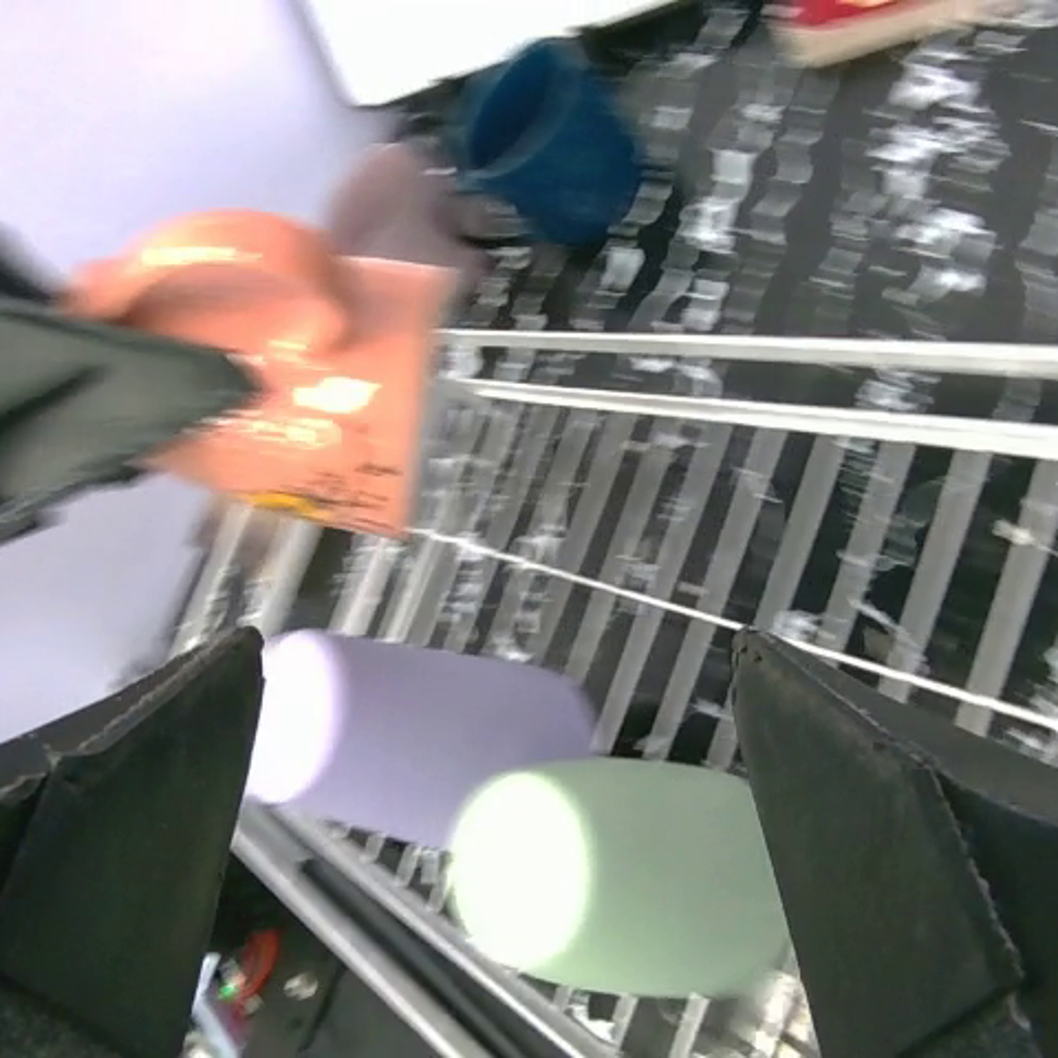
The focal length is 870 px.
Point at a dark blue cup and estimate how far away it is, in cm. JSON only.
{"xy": [547, 137], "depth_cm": 46.1}
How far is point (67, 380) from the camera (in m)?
0.214
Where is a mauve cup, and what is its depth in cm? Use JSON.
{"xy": [402, 203], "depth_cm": 53.7}
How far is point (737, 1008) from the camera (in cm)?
33.4
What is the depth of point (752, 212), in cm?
45.5
